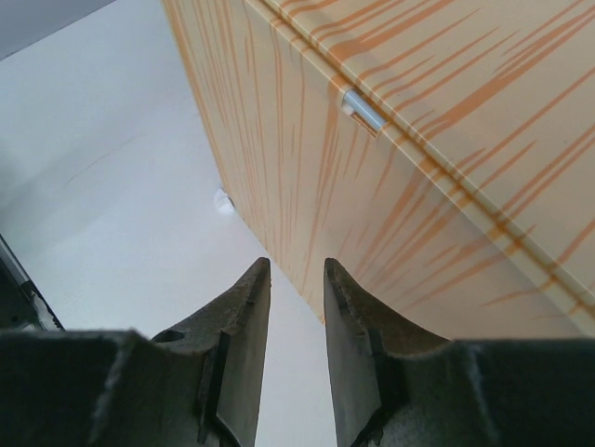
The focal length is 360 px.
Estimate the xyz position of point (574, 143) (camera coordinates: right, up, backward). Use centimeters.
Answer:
(7.4, 2.1, -9.7)

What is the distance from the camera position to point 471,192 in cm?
9.0

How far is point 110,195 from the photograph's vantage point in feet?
1.405

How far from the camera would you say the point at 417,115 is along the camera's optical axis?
0.096 metres

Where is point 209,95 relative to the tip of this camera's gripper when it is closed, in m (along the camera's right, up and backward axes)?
(-0.056, 0.098, -0.080)

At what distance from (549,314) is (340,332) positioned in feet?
0.169

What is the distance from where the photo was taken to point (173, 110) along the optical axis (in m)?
0.474

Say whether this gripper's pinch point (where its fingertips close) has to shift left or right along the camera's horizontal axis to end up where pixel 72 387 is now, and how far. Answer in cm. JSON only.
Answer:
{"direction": "left", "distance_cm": 1.8}

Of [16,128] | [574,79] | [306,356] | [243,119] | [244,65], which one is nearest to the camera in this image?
[574,79]

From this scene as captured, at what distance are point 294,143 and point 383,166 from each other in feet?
0.194

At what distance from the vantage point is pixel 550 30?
0.116 meters

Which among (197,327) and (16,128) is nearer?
(197,327)

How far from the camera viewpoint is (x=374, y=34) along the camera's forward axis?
4.28 inches

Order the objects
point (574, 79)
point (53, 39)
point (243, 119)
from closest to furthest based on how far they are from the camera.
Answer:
point (574, 79) → point (243, 119) → point (53, 39)

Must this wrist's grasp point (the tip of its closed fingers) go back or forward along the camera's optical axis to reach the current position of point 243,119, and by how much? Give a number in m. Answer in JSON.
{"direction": "forward", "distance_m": 0.054}

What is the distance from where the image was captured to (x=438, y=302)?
0.442ft

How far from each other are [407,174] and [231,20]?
0.094m

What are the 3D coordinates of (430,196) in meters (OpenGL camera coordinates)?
(0.036, 0.008, -0.100)

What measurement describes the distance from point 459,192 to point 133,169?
429mm

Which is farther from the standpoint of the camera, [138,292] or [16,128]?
[16,128]

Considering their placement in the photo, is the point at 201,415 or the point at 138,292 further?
the point at 138,292

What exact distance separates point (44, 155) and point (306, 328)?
0.382 meters

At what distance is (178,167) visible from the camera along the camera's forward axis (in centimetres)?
44.3

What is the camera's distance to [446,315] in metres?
0.135

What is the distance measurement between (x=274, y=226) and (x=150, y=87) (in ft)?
1.053

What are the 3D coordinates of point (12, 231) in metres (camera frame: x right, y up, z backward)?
(-0.328, -0.009, -0.409)

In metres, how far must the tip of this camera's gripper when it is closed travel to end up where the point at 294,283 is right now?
0.231
